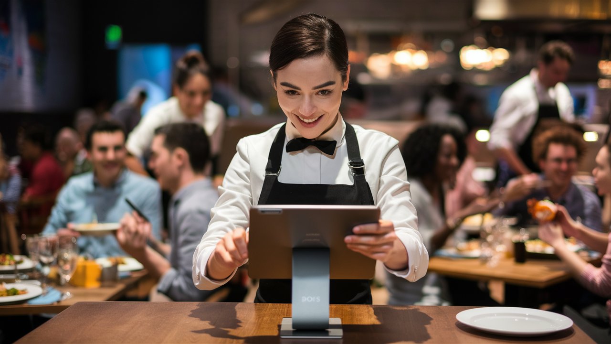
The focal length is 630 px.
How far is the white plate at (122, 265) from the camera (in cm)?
298.6
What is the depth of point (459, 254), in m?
3.443
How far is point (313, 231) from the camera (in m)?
1.411
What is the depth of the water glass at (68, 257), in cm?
261.1
